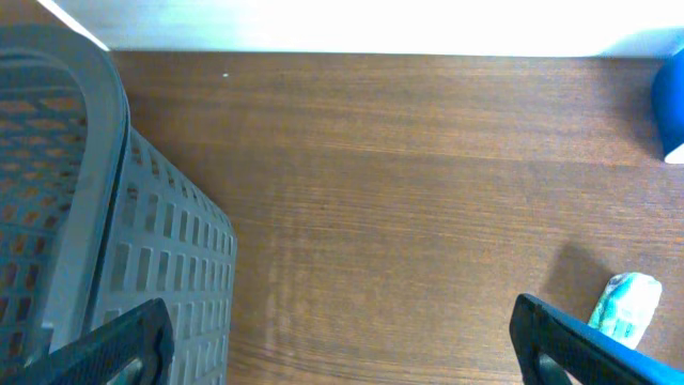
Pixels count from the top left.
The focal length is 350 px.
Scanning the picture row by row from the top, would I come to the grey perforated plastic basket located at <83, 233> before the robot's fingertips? Yes
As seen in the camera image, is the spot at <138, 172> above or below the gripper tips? Above
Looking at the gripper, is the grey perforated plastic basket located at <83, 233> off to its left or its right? Left
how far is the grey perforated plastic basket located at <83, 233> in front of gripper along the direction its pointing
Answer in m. Roughly 0.064 m
